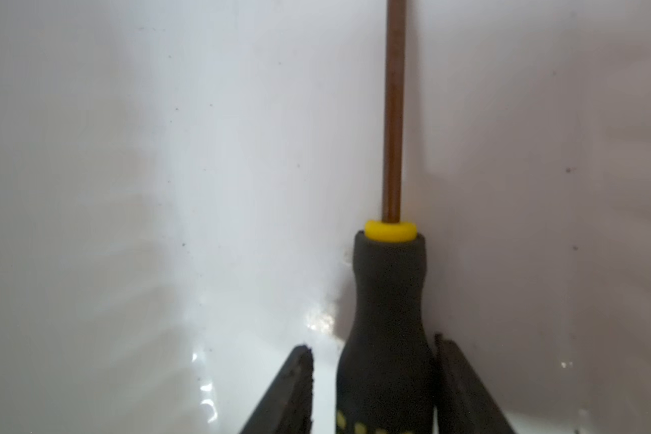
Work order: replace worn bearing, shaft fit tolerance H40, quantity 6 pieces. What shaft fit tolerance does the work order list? H40
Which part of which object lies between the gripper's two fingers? The handle of a screwdriver
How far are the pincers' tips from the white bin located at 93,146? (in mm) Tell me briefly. approx 97 millimetres
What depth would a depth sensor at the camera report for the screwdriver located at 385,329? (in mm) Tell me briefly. About 83 millimetres.
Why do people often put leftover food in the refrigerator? The cold slows the growth of bacteria, so the food keeps longer.
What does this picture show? A screwdriver with a black handle, a yellow collar and a brownish shaft lies on a shiny white surface, with two dark gripper fingers on either side of its handle.
